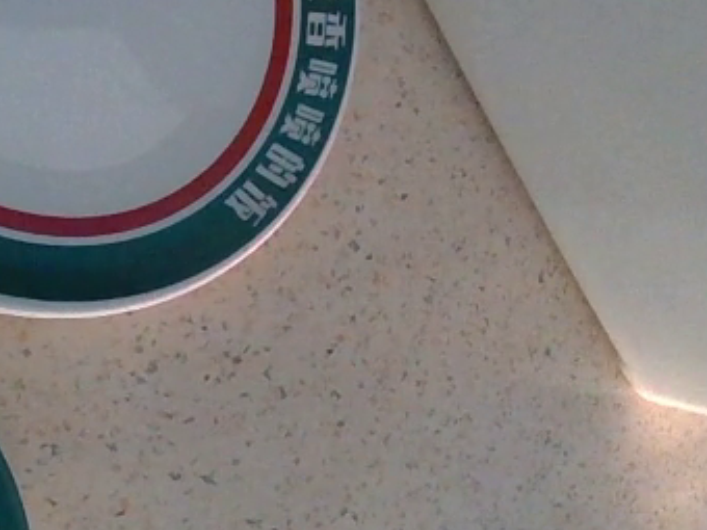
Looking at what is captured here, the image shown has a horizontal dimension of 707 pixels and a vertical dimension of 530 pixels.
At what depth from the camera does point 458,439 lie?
315 millimetres

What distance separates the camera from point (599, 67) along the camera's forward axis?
0.878 ft

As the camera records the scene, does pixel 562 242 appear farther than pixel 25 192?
Yes

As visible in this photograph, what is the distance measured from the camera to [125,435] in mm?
232

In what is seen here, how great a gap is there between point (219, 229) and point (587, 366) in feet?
0.649

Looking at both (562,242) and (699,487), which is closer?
(562,242)

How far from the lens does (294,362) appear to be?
0.267 m

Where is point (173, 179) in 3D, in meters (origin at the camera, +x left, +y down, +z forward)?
(0.052, -0.024, 0.231)

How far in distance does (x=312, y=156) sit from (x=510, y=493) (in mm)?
172

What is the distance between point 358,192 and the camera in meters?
0.281

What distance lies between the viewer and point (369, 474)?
0.947 ft

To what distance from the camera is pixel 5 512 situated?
19.2cm

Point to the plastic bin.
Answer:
(689, 82)

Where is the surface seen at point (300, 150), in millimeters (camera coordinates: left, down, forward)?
(16, -34, 247)

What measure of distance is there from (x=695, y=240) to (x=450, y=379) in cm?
9.8

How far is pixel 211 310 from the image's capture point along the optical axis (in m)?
0.248

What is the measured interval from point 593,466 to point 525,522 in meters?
0.047

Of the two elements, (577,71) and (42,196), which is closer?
(42,196)
